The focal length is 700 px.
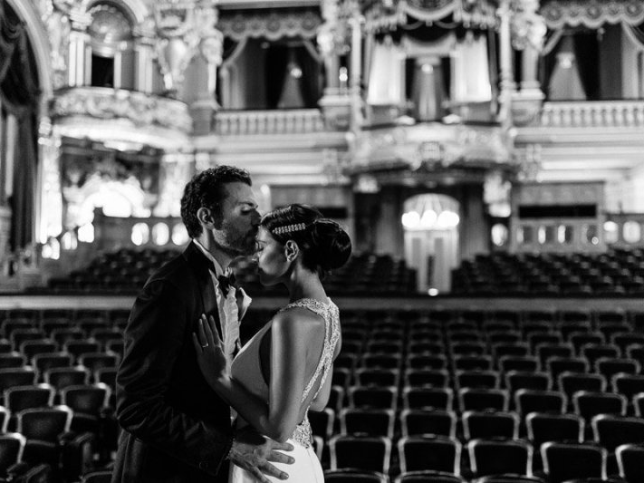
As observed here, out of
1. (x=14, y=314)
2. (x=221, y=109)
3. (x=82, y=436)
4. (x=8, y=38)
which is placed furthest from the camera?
(x=221, y=109)

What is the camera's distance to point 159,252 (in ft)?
41.7

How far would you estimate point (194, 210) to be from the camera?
1.69 meters

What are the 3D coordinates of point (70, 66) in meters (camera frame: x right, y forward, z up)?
(-4.94, 13.88, 3.43)

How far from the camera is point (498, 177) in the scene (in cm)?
1342

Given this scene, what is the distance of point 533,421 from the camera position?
4.07 meters

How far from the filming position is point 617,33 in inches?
627

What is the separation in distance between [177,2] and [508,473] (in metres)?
13.9

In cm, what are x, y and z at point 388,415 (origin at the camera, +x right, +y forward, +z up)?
(40, 421, -104)

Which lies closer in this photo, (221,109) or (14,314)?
(14,314)

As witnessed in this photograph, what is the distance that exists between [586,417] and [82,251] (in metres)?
9.61

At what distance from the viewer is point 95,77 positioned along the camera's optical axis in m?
14.6

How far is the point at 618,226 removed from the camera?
1281cm

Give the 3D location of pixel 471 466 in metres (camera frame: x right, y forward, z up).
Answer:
(0.76, 3.58, -1.14)

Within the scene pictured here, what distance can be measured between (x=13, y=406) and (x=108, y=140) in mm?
10342

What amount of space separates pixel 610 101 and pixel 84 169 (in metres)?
10.9

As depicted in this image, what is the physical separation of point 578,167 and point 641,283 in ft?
19.8

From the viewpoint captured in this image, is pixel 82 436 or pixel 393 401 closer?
pixel 82 436

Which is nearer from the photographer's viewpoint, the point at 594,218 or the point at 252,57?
the point at 594,218

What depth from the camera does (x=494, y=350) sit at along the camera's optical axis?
6421 millimetres

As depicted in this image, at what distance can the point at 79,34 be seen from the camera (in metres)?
14.0

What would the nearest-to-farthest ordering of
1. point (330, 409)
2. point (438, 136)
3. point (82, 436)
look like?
point (82, 436) → point (330, 409) → point (438, 136)

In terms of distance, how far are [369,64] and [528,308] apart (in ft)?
24.1
